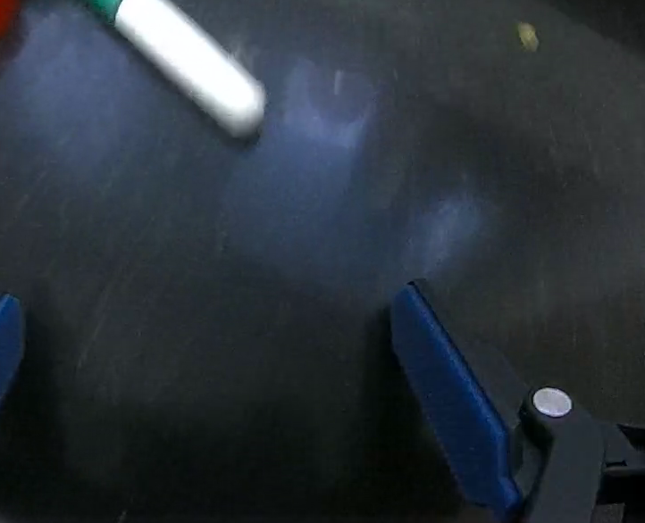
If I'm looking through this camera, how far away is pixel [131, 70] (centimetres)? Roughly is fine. That's 12 centimetres.
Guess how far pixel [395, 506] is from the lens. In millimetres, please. Maybe 99 millimetres.
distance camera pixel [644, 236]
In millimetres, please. Approximately 130 millimetres.
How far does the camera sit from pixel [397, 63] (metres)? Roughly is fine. About 0.13 metres from the camera.
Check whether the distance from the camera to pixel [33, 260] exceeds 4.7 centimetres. yes
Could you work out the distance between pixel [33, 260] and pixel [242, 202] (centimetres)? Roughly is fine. 5 centimetres or so.
